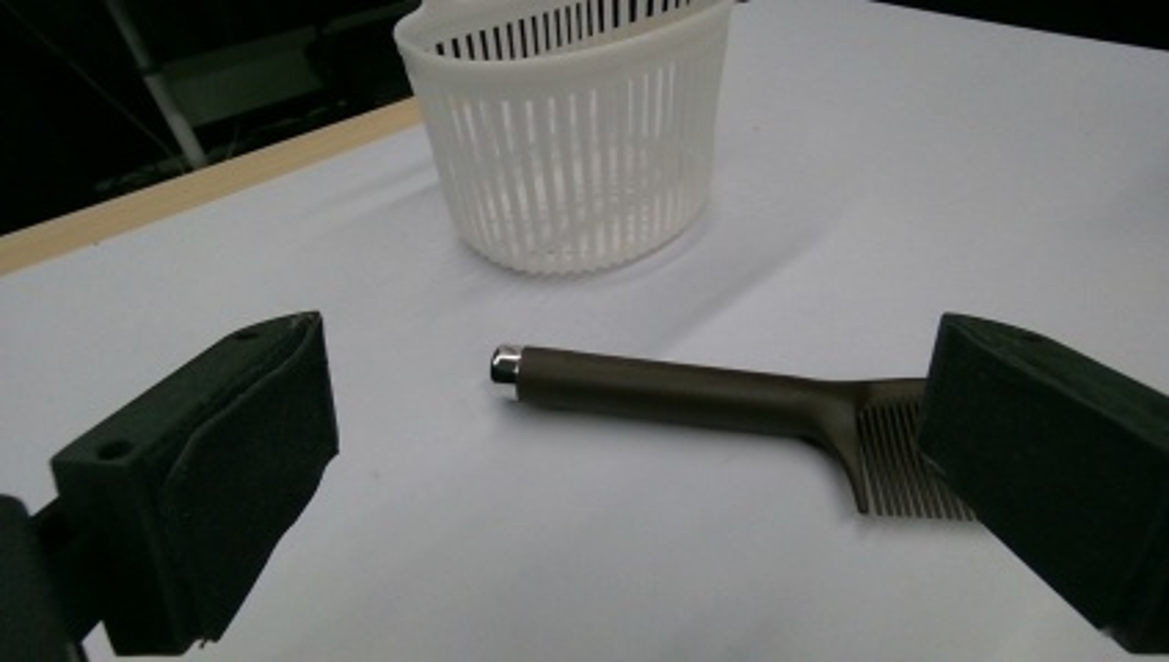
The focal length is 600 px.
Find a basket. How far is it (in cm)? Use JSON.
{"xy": [566, 86], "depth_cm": 19.4}
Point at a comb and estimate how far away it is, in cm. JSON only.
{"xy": [853, 417], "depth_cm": 18.3}
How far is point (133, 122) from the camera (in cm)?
149.3
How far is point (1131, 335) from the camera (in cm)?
21.6
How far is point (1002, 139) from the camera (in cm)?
32.8
